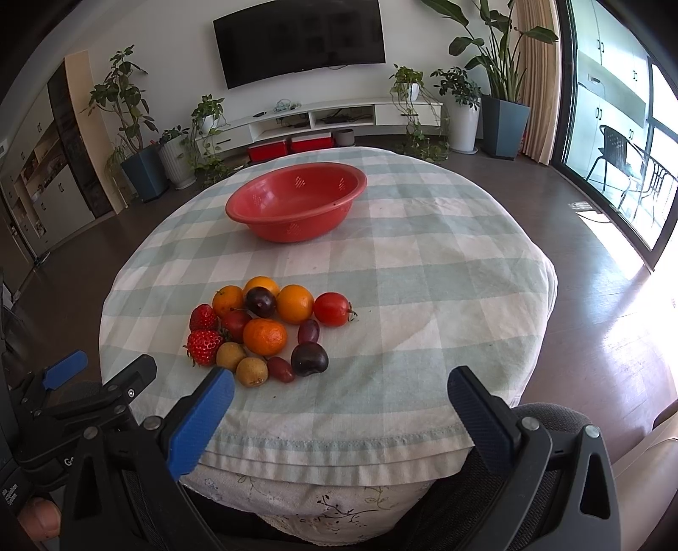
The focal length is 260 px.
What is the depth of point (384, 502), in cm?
13.9
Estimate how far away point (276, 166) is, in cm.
56.0
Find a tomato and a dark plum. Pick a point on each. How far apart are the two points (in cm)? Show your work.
Tomato: at (333, 310), depth ≈ 22.8 cm
Dark plum: at (309, 356), depth ≈ 20.1 cm
Offset across the image ≈ 3.9 cm
Depth offset = 22.8 − 20.1 = 2.7 cm
Straight-line distance = √(offset across the image² + depth offset²) = √(3.9² + 2.7²) = 4.7 cm
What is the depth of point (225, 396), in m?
0.095
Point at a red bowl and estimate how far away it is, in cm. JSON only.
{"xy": [295, 203], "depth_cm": 40.4}
